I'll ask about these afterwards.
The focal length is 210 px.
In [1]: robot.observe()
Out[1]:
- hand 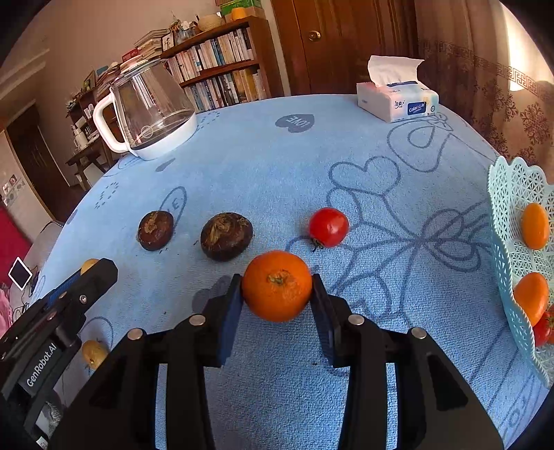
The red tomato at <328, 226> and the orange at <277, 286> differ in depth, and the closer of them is the orange.
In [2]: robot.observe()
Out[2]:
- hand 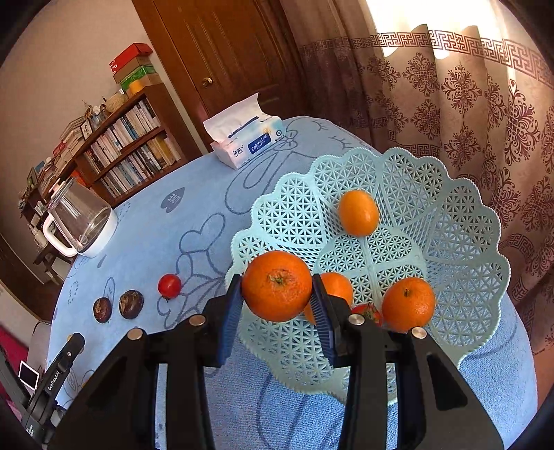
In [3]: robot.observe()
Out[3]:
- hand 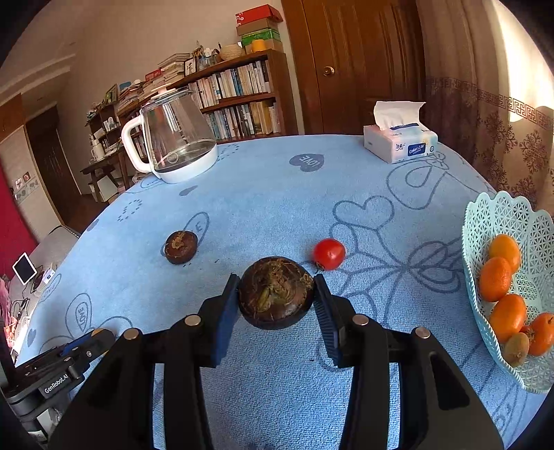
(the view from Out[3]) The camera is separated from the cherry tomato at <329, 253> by 6.8 in.
